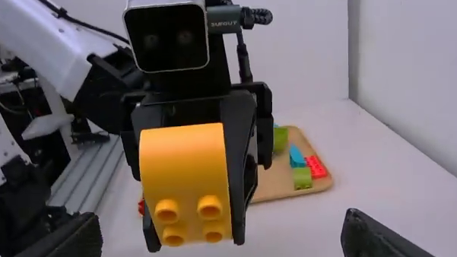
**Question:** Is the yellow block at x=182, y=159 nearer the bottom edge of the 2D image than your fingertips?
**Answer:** no

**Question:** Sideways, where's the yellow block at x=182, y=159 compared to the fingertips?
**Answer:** 1.3 cm to the left

